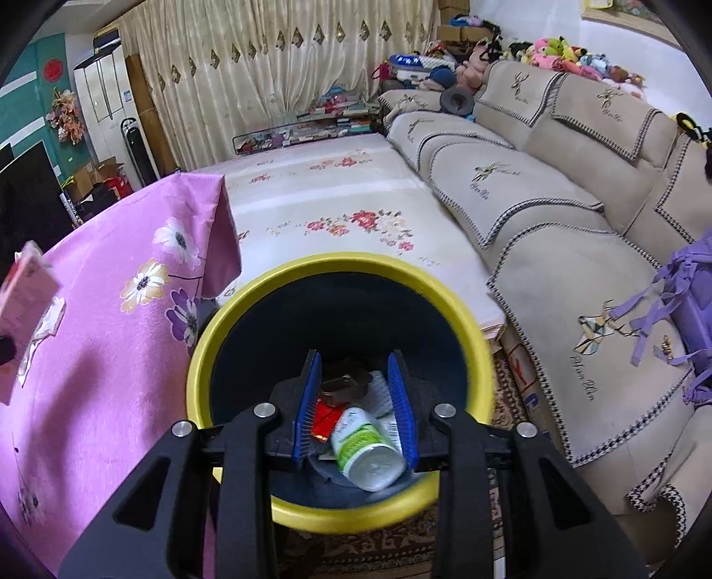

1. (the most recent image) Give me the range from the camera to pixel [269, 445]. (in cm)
6.4cm
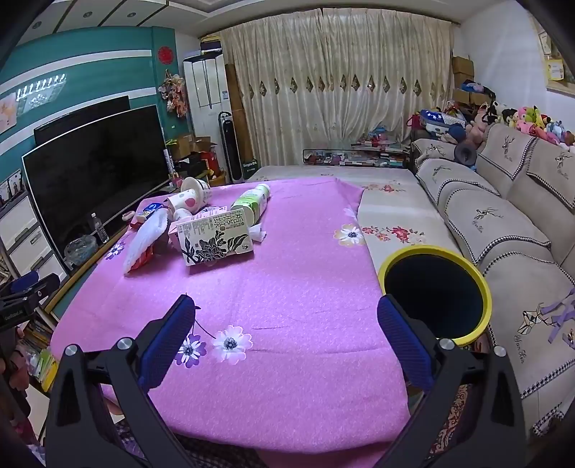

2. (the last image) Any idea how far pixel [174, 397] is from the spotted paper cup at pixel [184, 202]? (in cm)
43.1cm
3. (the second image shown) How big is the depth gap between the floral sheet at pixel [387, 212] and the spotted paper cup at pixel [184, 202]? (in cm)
94.6cm
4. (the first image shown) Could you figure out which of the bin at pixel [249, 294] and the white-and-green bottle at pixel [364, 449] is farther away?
the bin
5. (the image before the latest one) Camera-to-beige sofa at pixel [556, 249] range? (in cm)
55.2cm
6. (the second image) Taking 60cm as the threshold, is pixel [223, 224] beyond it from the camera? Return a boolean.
false
